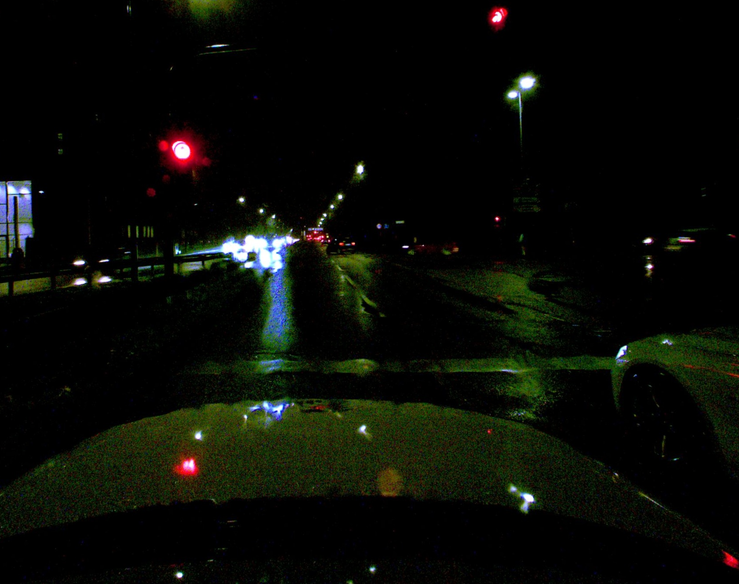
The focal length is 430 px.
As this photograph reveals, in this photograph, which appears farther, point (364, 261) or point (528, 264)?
point (364, 261)

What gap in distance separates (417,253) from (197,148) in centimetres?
2610

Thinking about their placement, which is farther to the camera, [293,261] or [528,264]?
[293,261]

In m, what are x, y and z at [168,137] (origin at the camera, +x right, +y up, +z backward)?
(-4.15, 3.13, -8.07)

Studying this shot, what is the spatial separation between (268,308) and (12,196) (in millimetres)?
26920

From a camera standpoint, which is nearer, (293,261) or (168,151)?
(168,151)

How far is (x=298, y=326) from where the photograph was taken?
7.59 meters

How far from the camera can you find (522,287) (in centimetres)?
1323

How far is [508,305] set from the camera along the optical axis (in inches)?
393

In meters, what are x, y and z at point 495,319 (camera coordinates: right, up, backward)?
(2.24, -0.47, -8.28)

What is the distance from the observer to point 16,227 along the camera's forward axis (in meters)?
25.1

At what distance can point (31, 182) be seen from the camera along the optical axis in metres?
37.2

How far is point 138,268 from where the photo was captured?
495 inches

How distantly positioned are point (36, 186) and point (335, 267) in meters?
36.4

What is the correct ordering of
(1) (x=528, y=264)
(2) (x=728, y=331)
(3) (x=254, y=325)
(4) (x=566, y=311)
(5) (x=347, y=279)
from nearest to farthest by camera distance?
(2) (x=728, y=331)
(3) (x=254, y=325)
(4) (x=566, y=311)
(5) (x=347, y=279)
(1) (x=528, y=264)

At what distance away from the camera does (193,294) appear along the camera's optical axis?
973cm

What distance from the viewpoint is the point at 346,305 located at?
9.97 m

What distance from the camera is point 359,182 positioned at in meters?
66.8

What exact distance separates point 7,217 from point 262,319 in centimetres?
2775

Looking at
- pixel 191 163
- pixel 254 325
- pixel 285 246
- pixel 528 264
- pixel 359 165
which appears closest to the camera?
pixel 254 325

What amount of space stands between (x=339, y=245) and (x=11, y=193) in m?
25.6

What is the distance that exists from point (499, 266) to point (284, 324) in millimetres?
14872

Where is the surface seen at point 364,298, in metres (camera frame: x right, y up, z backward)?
(-0.15, -0.16, -11.06)
